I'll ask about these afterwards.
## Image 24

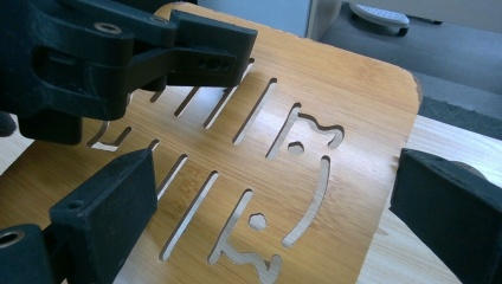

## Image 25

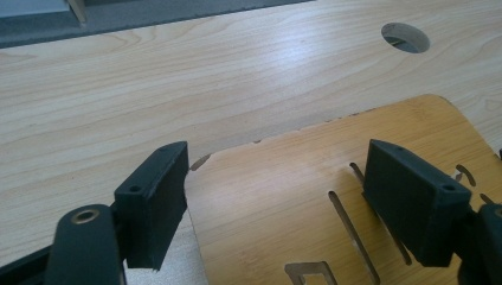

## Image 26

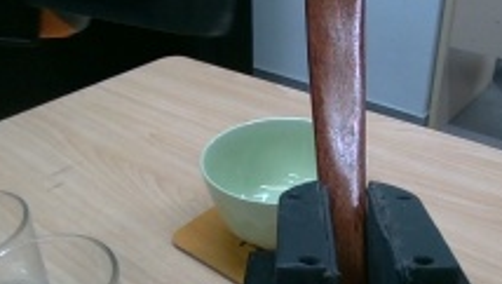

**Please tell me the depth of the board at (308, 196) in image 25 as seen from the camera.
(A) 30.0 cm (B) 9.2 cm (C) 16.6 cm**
B

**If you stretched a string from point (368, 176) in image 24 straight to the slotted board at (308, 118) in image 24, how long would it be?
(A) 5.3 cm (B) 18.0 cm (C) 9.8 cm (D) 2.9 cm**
D

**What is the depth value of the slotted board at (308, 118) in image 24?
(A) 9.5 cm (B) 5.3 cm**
A

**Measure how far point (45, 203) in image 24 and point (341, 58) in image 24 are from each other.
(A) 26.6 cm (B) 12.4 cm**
B

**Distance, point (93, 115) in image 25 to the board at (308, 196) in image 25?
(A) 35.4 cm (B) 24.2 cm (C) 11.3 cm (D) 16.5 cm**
D

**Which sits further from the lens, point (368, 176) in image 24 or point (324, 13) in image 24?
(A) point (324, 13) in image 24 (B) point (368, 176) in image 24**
A

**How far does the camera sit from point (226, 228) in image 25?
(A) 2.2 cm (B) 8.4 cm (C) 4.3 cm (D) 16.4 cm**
B

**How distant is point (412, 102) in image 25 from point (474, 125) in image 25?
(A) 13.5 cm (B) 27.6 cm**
A

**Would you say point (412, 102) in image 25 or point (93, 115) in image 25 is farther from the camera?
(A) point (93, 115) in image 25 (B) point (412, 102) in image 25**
A

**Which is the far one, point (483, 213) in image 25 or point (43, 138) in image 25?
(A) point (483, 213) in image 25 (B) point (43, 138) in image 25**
B

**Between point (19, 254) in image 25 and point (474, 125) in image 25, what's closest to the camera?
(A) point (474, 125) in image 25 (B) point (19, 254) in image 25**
B

